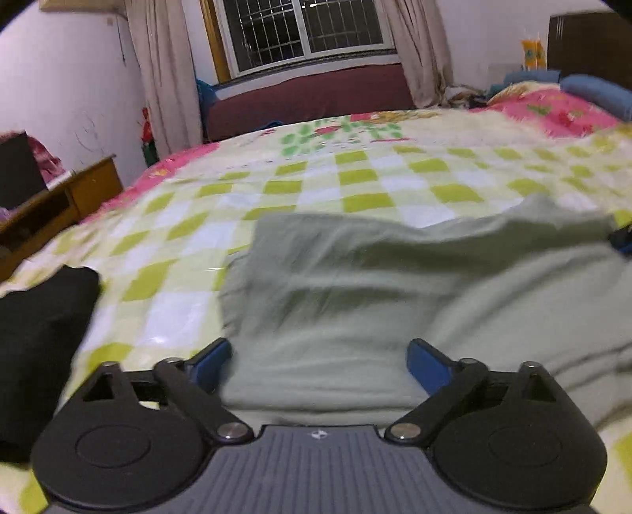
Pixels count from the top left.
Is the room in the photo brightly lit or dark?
The room is brightly lit.
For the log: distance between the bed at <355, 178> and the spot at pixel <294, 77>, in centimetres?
About 191.3 cm.
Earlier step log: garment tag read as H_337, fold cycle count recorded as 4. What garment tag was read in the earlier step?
The garment tag was read as H_337.
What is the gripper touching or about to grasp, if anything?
Grey-green fabric
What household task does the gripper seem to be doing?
Folding or arranging clothes
